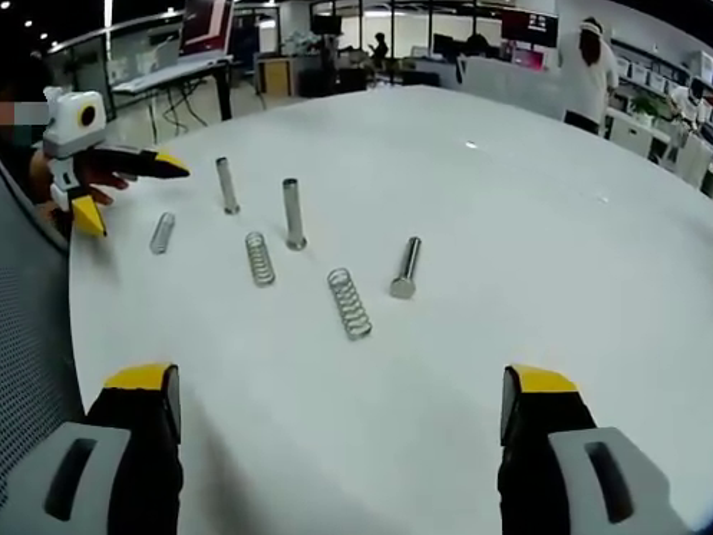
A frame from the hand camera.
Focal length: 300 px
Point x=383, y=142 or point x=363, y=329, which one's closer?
point x=363, y=329
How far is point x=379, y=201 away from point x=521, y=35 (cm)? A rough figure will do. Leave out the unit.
384
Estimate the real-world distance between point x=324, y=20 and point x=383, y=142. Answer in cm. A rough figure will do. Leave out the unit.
449
